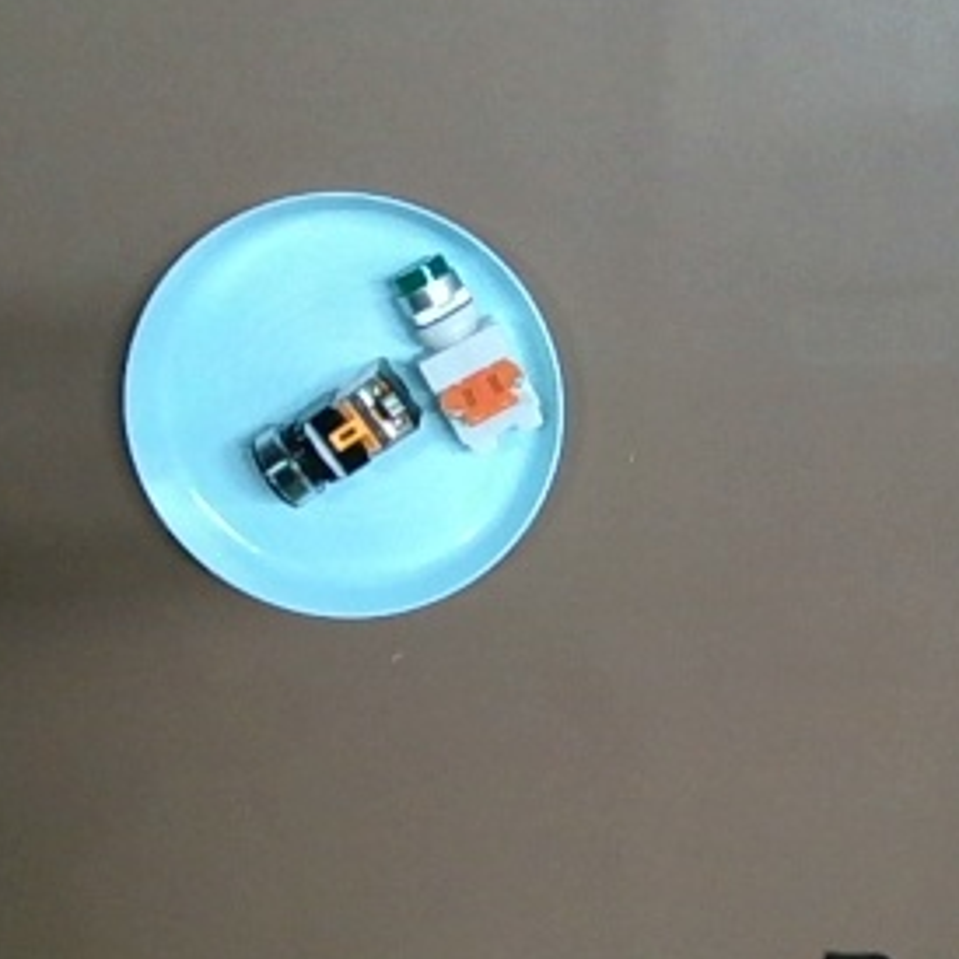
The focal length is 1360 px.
In this image, is the light blue plate narrower than 30 cm? Return a boolean. True
